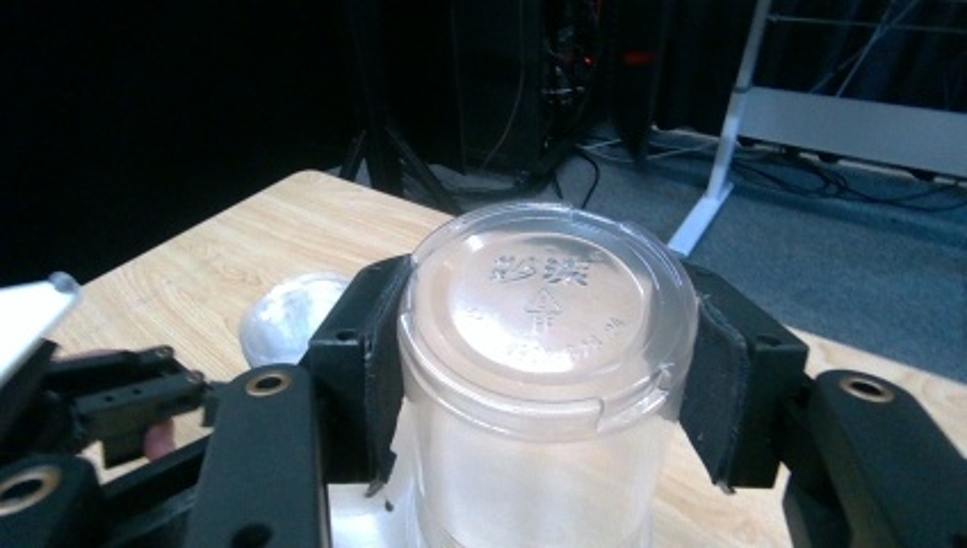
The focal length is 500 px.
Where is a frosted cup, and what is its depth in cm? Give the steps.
Pixel: (548, 311)
Opposite edges: (404, 375), (685, 375)
Apparent size = 685 - 404 = 281 px
Physical size ~ 4.4 cm
Depth = focal length * physical size / apparent size = 500 * 4.4 / 281 = 7.8 cm
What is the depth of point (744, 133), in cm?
150.5
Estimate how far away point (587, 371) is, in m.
0.075
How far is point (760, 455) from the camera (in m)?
0.074
